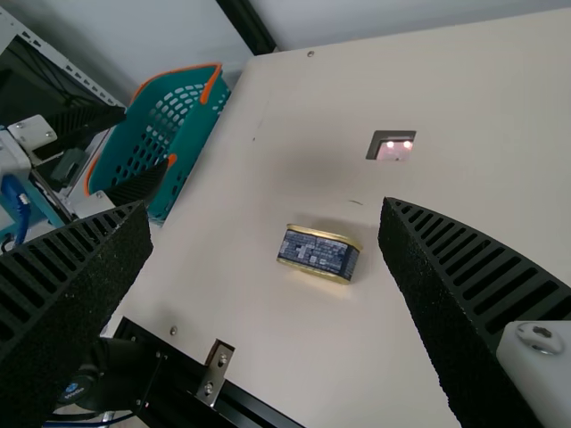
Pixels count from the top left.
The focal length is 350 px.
Pixel (469, 69) is how far from the camera? Give it in m.

0.491 m

Report the depth difference of pixel (221, 54) with respect to pixel (472, 209). Give it in m.

0.499 m

Which is closer: pixel (184, 338), pixel (421, 324)?

pixel (421, 324)

